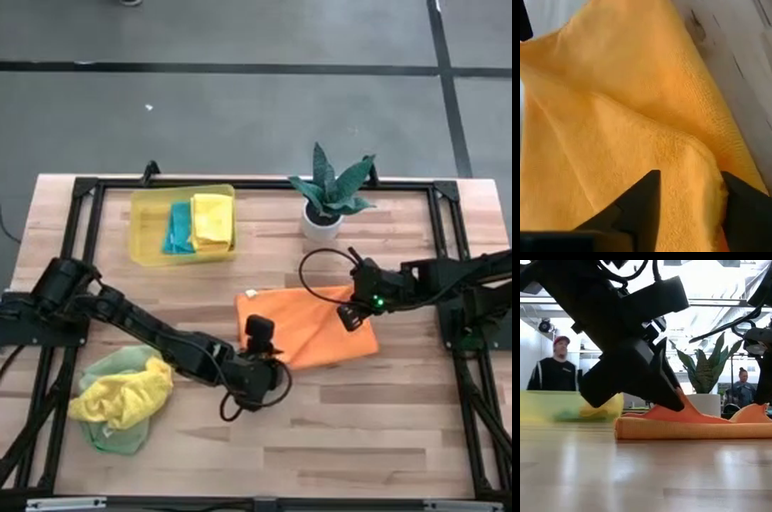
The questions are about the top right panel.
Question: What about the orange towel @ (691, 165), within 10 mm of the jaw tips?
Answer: no

